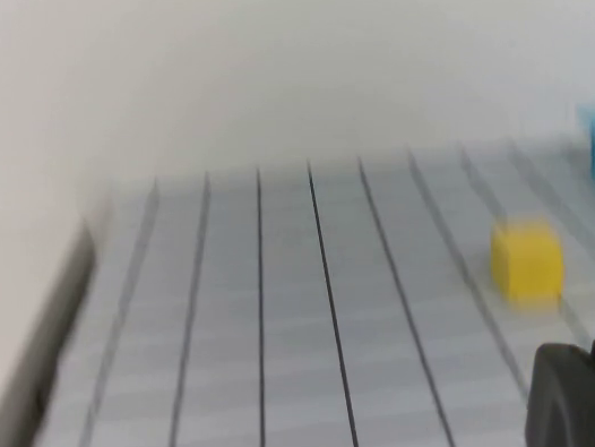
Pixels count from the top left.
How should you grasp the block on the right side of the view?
Close the gripper squarely on two opposite sides of it and lift it straight up.

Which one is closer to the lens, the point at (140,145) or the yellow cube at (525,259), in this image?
yellow cube at (525,259)

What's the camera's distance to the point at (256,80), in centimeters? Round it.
64

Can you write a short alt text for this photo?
A blurry wrist-camera view of a pale surface with dark parallel lines and a few objects along the right side.

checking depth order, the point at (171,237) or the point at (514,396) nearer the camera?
point at (514,396)

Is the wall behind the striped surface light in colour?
Yes, the wall behind it is pale and close to white.

